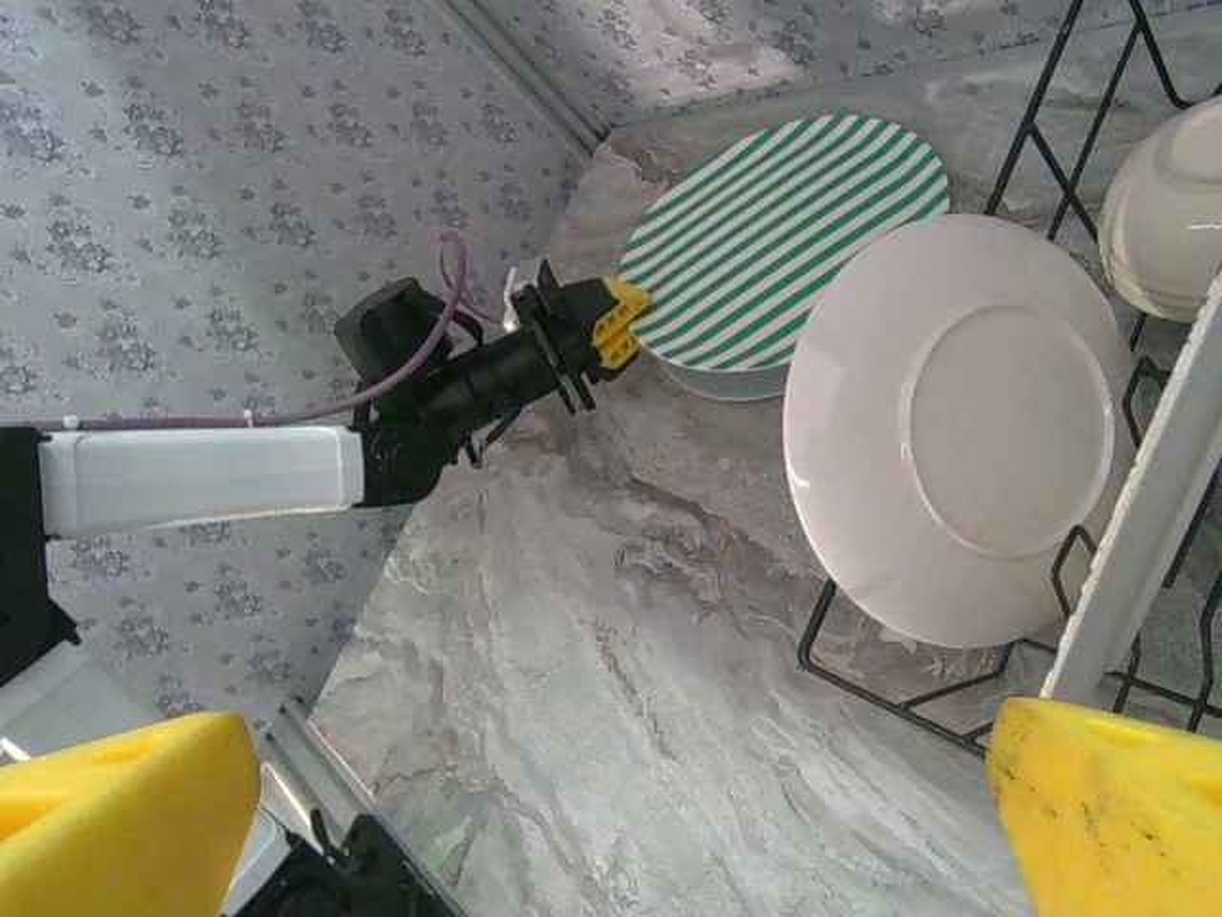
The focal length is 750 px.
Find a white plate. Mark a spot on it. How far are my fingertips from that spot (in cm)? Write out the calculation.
Where the fingertips would meet: pixel (621, 741), depth ≈ 9.3 cm
White plate: pixel (955, 423), depth ≈ 31.4 cm
Forward = object depth − fingertip depth = 31.4 − 9.3 = 22.1 cm
Right of the fingertips ≈ 14.4 cm
Down from the fingertips ≈ -5.1 cm
Distance = √(forward² + right² + down²) = √(22.1² + 14.4² + (-5.1)²) = 26.9 cm
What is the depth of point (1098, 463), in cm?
33.4
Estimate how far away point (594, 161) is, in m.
0.85
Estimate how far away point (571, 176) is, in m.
0.91
